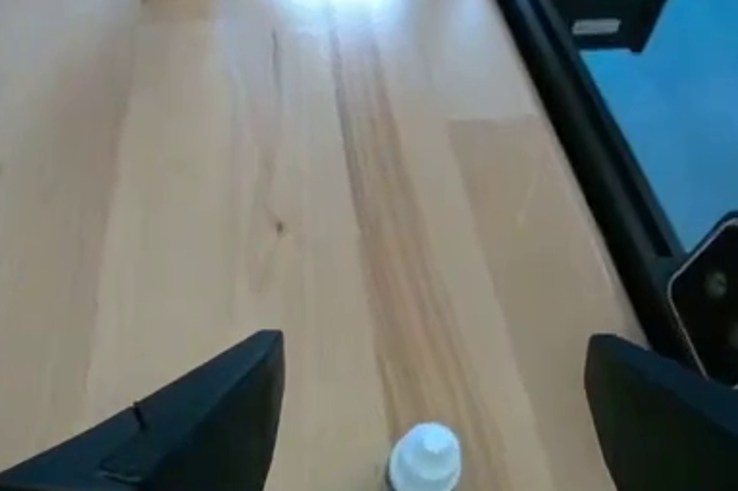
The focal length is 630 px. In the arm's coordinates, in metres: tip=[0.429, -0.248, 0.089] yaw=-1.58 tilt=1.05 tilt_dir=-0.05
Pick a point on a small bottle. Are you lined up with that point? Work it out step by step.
Small bottle: at (422, 463)
Where the gripper would land if lowered vertically: (401, 474)
Offset right in the image: about 0.004 m
Offset up in the image: about 0.001 m
Image right, in the arm's axes = (cos(yaw), sin(yaw)) = (cos(-1.58), sin(-1.58)) = (-0.009, -1.000)
Image up, in the arm's axes = (-sin(yaw), cos(yaw)) = (1.000, -0.009)
Move = offset right * image right + offset up * image up = 0.004 * (-0.009, -1.000) + 0.001 * (1.000, -0.009) = (0.001, -0.004) m
New position = tip + move = (0.429, -0.248) + (0.001, -0.004) = (0.430, -0.252) m
Distance to move = sqrt(0.001^2 + (-0.004)^2) = 0.004 m
Lined up (within 0.02 m)? 0.004 < 0.02, so yes
